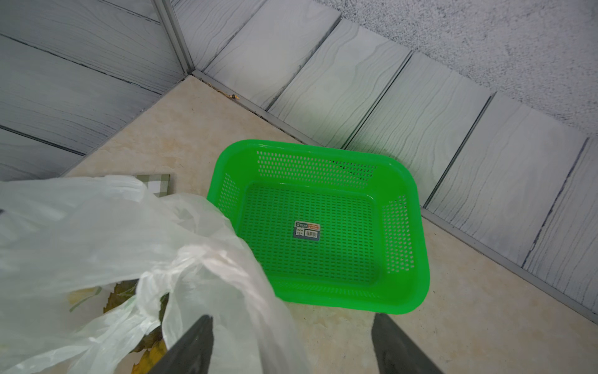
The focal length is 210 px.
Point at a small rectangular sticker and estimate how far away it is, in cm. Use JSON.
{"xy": [306, 230], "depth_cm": 43.5}
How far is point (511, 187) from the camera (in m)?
0.371
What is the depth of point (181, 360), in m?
0.067
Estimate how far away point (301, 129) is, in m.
0.540
